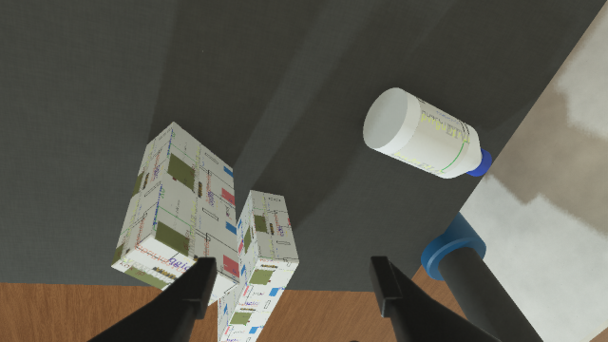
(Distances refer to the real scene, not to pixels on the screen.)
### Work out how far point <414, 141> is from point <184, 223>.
20.0 cm

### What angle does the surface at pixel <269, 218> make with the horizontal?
90°

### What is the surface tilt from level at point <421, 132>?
20°

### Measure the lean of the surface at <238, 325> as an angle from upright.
90°

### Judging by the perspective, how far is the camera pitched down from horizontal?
52°

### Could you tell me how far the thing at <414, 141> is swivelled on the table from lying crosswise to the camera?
29°

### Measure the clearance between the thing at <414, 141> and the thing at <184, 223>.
13.1 cm

